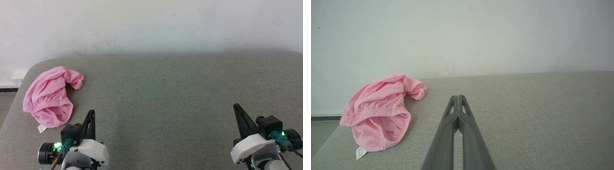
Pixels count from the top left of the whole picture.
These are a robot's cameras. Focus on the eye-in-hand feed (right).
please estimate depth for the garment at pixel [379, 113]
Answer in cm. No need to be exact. 23cm
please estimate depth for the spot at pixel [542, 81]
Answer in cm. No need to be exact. 38cm
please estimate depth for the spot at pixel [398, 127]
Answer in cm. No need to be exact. 25cm
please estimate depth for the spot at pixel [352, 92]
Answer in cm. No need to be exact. 66cm
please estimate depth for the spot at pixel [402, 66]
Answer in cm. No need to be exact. 58cm
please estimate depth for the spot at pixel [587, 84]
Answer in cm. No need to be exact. 36cm
